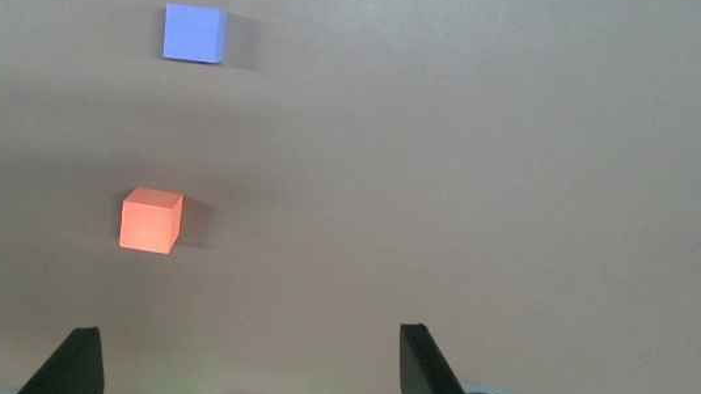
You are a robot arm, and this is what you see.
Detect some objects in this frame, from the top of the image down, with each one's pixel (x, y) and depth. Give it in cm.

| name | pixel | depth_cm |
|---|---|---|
| blue cube | [191, 33] | 56.4 |
| orange cube | [151, 219] | 62.1 |

